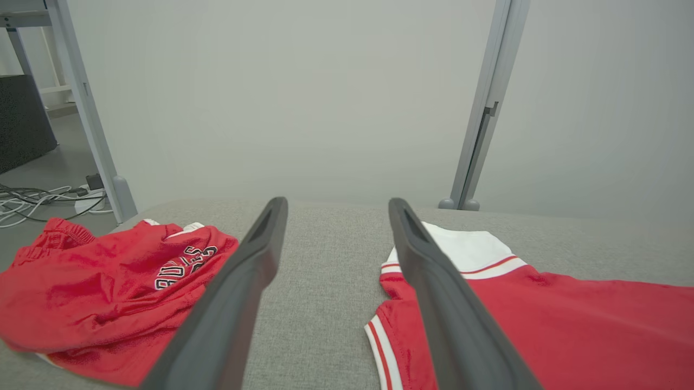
estimated 3D distance, the spot at (276, 349) to the spot at (411, 133): 565 millimetres
distance from camera to the spot at (351, 268): 295 millimetres
the spot at (301, 45) or the spot at (276, 349) in front: The spot at (276, 349)
depth diff the spot at (444, 176) - the spot at (180, 257): 446 millimetres
the spot at (574, 40) range from camera: 548 millimetres
the spot at (411, 133) camera depth: 662 millimetres
